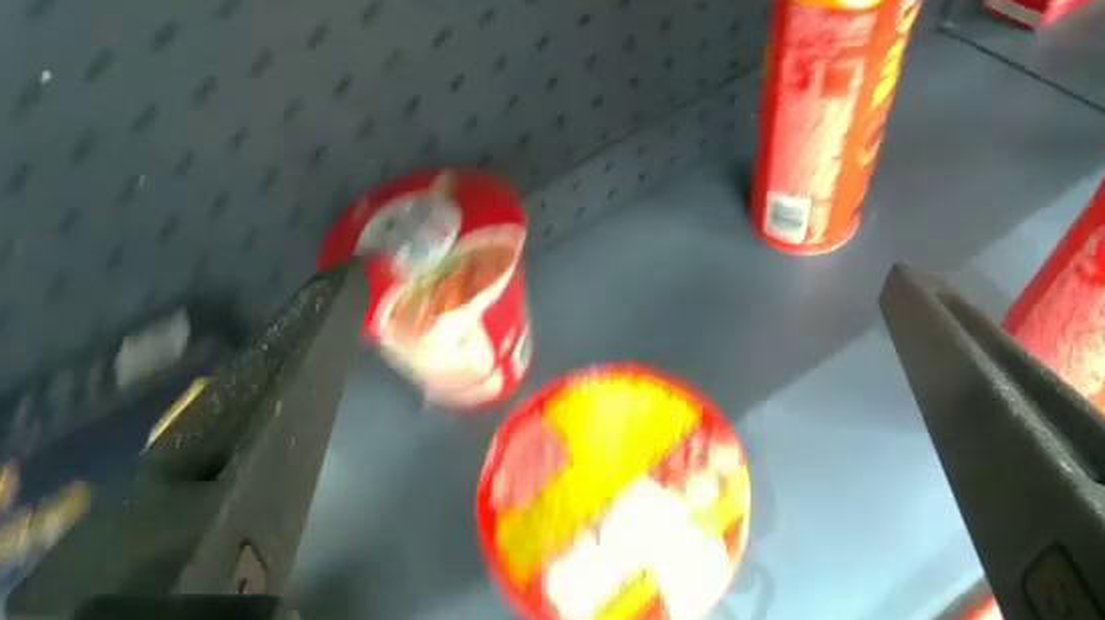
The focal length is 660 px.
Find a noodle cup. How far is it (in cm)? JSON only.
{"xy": [433, 230], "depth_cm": 31.0}
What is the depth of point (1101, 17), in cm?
49.8
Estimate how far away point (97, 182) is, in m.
0.253
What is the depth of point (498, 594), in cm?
31.4
